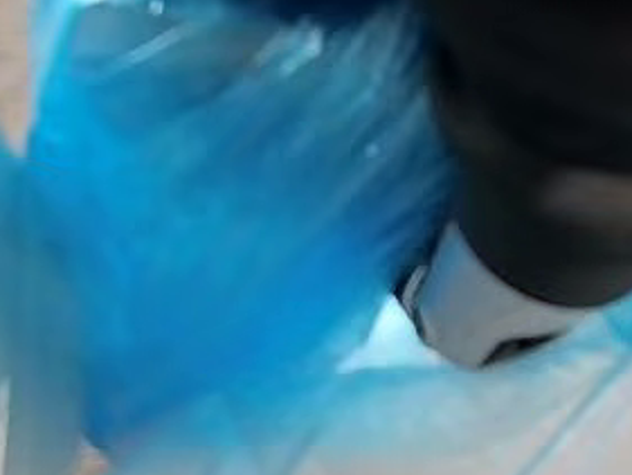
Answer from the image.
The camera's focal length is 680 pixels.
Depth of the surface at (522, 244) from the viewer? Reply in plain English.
The surface at (522, 244) sits 69 millimetres from the camera.
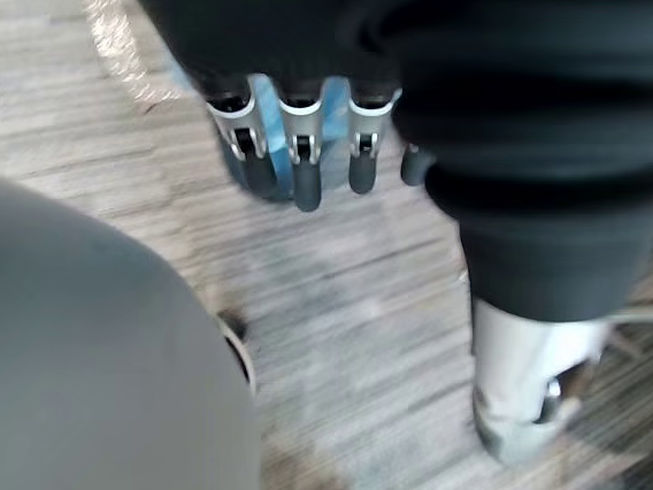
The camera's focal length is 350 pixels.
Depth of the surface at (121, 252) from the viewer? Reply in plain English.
The surface at (121, 252) sits 162 millimetres from the camera.
